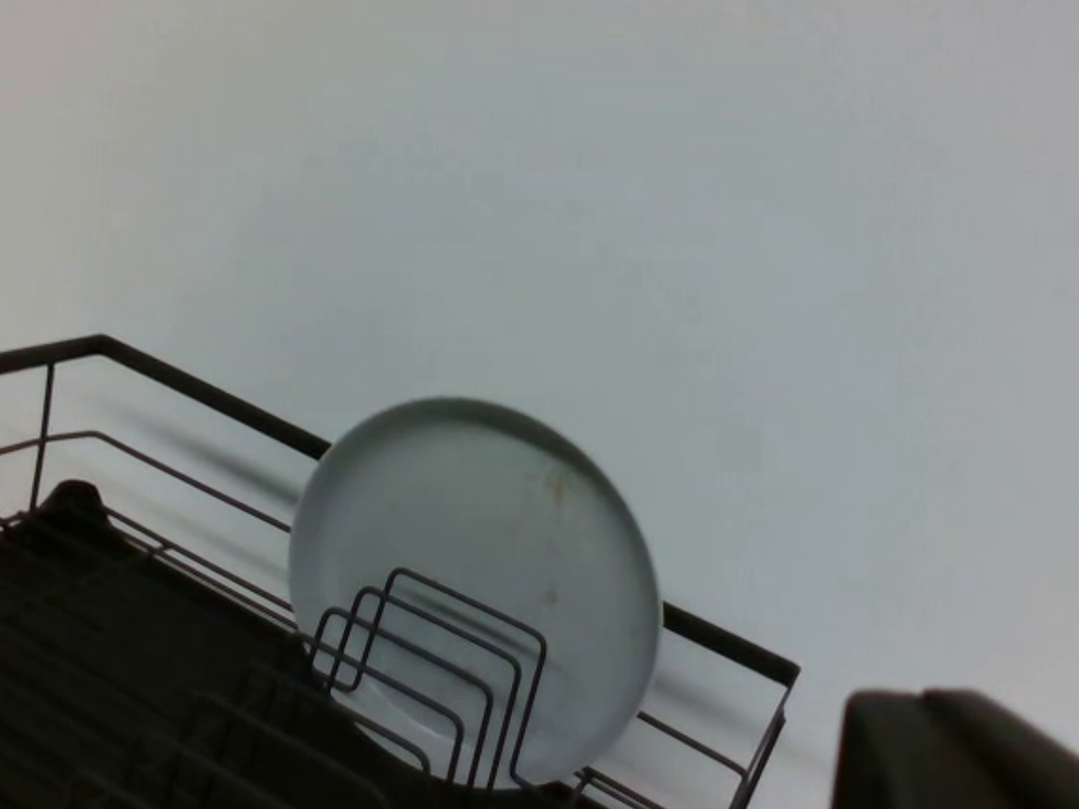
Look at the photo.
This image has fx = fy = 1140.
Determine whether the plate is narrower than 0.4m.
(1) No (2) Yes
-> (2)
